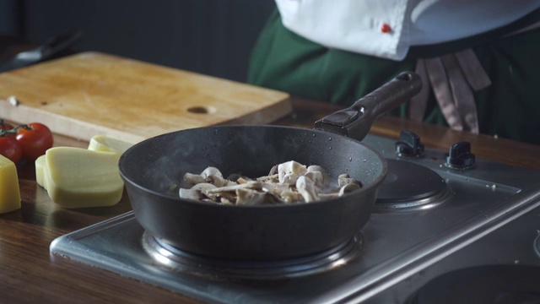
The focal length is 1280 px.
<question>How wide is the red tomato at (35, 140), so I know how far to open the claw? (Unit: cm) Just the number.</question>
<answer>4.3</answer>
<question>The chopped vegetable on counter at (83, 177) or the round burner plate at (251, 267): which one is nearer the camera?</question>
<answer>round burner plate</answer>
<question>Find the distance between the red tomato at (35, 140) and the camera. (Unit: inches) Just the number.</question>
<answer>59.7</answer>
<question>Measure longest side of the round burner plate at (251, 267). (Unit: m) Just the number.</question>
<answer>0.194</answer>
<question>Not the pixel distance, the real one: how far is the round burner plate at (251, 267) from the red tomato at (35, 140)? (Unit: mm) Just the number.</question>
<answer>446</answer>
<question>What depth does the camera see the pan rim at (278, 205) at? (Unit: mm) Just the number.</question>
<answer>1120</answer>
